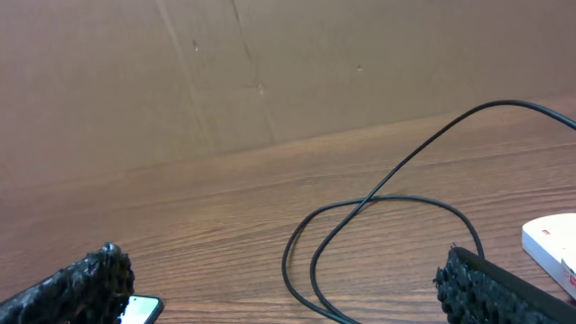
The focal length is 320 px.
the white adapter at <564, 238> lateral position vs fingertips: Right 0.225m.
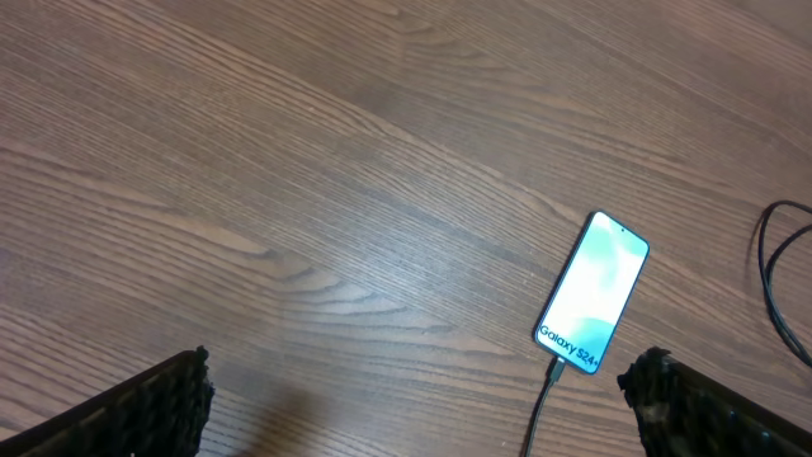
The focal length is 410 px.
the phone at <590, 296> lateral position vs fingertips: Right 0.188m.
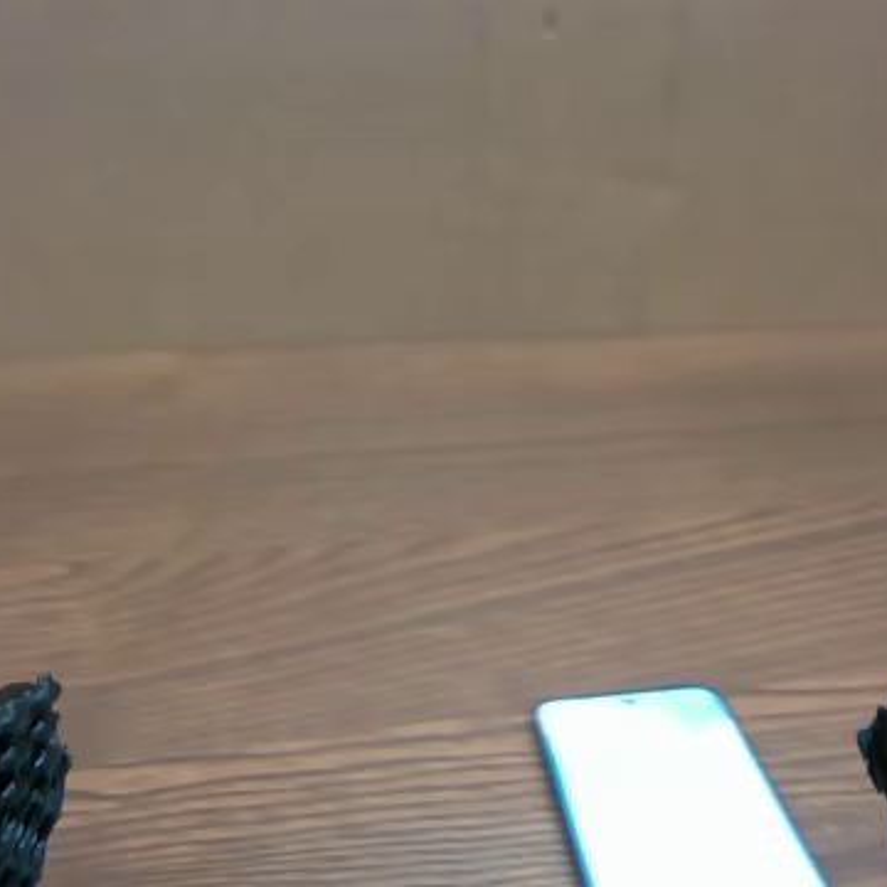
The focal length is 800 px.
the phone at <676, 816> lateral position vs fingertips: Right 0.079m.
